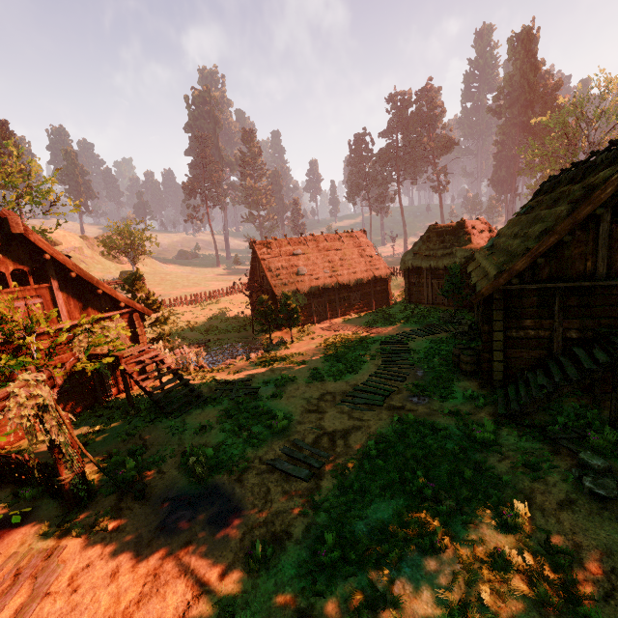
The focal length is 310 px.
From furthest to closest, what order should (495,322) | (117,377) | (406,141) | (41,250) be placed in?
(406,141) > (117,377) > (41,250) > (495,322)

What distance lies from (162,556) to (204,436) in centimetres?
406

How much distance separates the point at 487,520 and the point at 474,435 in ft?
8.57

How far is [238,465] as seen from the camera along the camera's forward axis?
8.34 m

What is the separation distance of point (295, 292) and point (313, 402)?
1593 cm

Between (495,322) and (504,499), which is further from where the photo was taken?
(495,322)

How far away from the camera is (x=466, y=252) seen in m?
22.0

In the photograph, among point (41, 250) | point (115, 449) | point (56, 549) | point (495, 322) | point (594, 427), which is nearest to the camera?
point (56, 549)

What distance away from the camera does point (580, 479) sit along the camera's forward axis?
629cm

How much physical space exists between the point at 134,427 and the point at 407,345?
13.1m

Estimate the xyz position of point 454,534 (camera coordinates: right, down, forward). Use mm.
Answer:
(2715, 4213, 5773)

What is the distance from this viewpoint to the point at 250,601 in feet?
16.9

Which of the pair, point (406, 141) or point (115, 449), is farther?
point (406, 141)

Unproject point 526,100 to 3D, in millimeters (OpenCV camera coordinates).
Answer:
(45540, -43521, 64625)

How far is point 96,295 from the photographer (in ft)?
45.8

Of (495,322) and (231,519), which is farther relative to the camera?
(495,322)

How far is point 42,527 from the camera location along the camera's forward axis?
23.6 feet

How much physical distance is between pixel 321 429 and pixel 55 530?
6.87 meters

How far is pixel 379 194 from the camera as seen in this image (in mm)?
71125

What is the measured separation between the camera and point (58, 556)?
6414 mm

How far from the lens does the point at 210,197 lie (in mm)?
74125

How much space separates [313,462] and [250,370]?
29.3 feet

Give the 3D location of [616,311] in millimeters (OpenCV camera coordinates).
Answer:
(9494, 75, 9539)
